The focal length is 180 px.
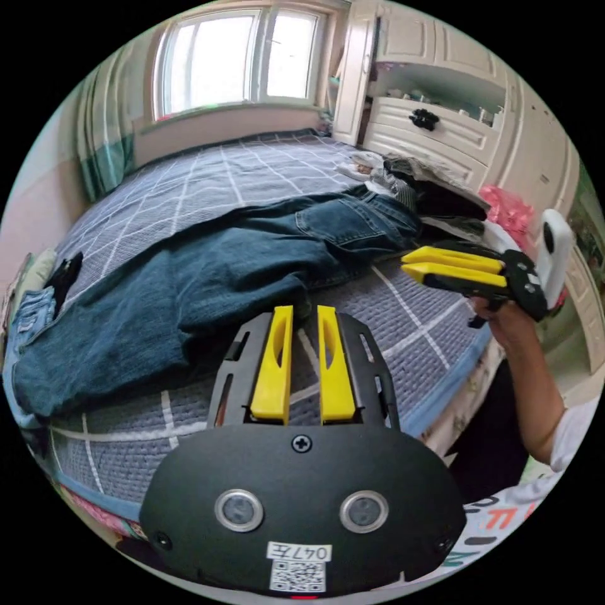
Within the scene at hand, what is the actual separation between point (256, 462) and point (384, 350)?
218 millimetres

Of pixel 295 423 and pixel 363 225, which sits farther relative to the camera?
pixel 363 225

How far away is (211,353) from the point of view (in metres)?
0.18

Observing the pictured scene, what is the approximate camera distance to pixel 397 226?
12.95 inches

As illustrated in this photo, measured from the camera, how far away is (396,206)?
0.36 meters

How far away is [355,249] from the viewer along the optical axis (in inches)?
11.45

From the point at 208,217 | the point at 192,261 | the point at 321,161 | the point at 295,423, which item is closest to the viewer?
the point at 295,423

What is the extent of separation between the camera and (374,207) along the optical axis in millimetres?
374

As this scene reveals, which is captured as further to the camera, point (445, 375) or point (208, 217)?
point (208, 217)

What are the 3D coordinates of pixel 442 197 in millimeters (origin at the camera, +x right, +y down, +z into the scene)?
(327, -262, 299)

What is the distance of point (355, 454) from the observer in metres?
0.04

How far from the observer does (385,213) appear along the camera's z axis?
1.162ft

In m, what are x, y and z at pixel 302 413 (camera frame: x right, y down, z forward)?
(-0.004, 0.113, 0.168)

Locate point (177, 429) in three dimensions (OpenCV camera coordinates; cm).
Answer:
(-14.1, 13.4, 13.5)

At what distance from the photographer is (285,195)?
1.547 feet

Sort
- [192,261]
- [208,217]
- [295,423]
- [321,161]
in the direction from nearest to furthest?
[295,423], [192,261], [208,217], [321,161]

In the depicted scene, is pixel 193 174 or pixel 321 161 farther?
pixel 321 161

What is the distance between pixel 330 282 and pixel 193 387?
234 mm

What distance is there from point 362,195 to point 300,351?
1.456 ft

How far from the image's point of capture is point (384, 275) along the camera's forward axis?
1.006ft

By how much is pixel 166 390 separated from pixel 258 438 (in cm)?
19.3

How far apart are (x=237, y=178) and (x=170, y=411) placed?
2.534 feet

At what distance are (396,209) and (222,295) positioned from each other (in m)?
0.42
